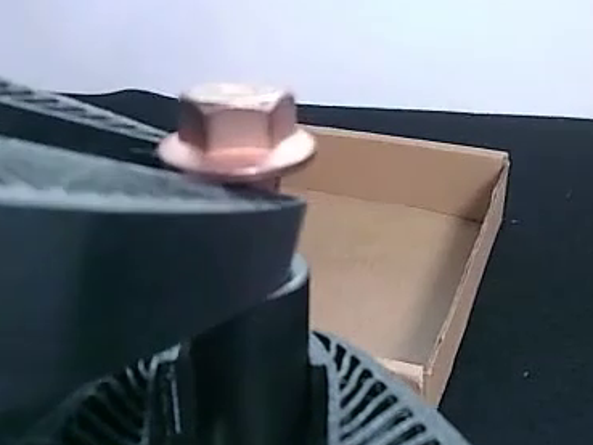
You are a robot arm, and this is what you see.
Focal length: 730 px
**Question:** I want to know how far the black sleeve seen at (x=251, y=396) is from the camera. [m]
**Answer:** The black sleeve seen at (x=251, y=396) sits about 0.116 m away.

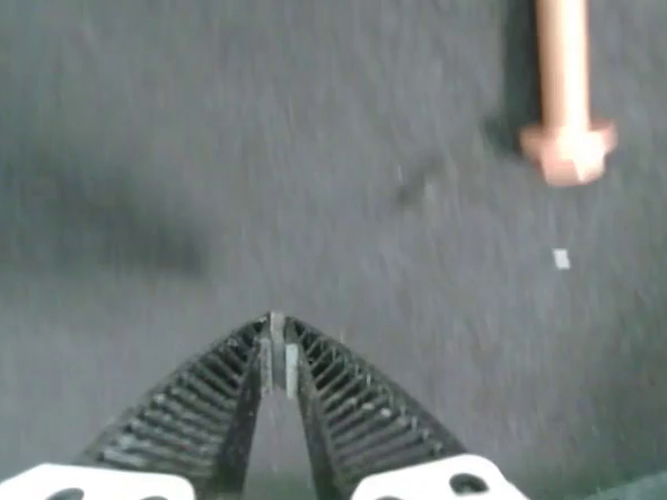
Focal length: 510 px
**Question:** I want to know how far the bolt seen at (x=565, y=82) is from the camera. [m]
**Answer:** The bolt seen at (x=565, y=82) sits about 0.119 m away.

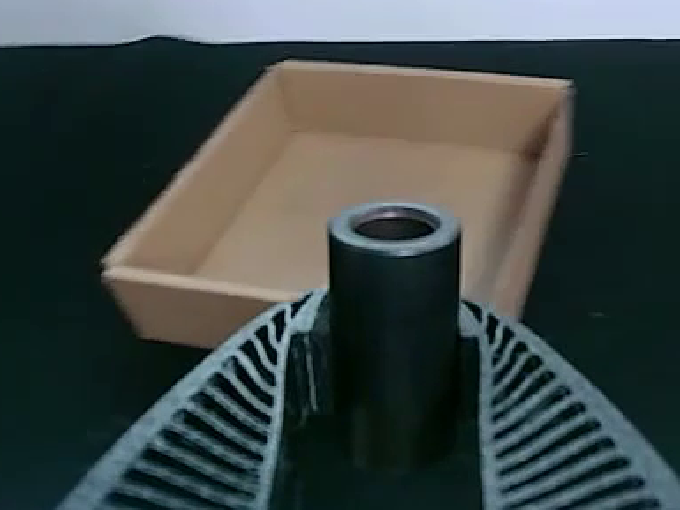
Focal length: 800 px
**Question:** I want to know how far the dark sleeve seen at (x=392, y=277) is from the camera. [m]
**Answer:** The dark sleeve seen at (x=392, y=277) sits about 0.112 m away.

